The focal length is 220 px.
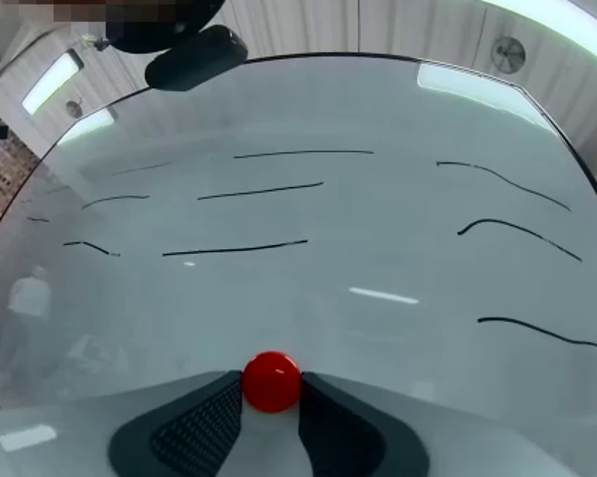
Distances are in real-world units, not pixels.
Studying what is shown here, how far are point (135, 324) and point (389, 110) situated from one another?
1.129ft

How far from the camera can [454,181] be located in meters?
0.180

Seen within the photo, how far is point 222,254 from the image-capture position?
15.9 centimetres

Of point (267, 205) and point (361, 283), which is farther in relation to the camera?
point (267, 205)

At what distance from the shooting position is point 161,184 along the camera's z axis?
217 mm

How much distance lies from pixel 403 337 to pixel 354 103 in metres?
0.271

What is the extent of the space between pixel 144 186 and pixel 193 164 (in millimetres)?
66

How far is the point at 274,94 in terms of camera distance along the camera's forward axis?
29.6 centimetres

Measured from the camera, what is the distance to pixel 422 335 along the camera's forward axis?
0.381ft

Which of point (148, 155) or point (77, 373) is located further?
point (148, 155)

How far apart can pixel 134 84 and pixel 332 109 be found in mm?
2326

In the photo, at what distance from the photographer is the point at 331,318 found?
0.127 m

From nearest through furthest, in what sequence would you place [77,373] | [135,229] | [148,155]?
1. [77,373]
2. [135,229]
3. [148,155]

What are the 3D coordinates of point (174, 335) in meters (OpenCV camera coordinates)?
(-0.085, 0.066, 0.127)

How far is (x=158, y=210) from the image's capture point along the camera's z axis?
0.195m

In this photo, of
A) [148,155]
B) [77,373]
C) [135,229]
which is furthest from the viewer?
[148,155]

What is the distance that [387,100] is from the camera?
0.263 metres

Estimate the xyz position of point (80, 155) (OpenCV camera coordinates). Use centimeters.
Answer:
(-46.0, -19.9, 33.2)

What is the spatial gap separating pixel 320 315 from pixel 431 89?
0.367 meters

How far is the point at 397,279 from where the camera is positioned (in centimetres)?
13.7

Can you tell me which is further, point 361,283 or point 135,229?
point 135,229

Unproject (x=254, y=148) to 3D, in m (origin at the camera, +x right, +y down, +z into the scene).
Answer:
(-0.046, -0.098, 0.228)

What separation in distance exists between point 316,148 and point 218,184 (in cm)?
10.3
